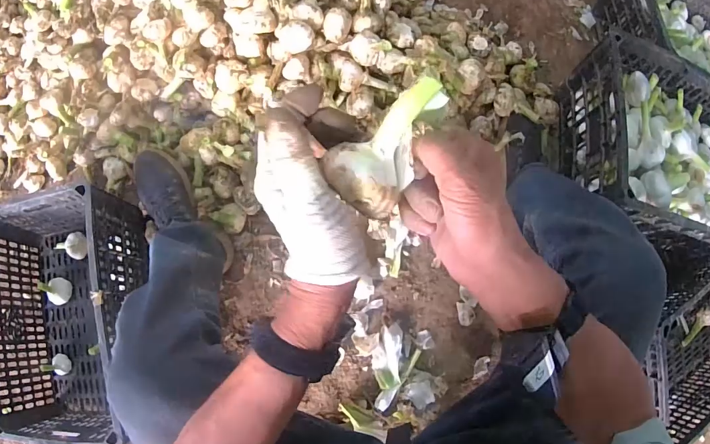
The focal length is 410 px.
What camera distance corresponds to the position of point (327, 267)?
0.860ft

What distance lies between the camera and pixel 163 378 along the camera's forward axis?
0.990ft

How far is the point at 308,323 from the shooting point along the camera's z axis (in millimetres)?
274

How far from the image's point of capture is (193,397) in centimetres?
30.2

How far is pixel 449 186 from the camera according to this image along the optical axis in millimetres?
264

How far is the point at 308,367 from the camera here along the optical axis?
280 mm

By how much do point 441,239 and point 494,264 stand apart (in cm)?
4.5

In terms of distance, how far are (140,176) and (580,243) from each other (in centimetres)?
71.6

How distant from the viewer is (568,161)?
2.525ft

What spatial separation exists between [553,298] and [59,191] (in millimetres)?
697

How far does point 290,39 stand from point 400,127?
1.429 feet

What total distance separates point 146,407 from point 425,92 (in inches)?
12.81

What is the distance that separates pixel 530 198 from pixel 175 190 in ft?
1.958

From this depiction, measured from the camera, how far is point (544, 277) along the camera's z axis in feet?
0.880

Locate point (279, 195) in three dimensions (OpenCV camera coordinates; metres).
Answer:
(-0.047, -0.016, 0.253)

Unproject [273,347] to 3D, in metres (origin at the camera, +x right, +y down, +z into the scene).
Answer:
(-0.054, 0.088, 0.275)

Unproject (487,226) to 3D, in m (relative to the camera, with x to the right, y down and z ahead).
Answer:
(0.087, 0.003, 0.257)

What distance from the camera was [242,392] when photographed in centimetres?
27.0
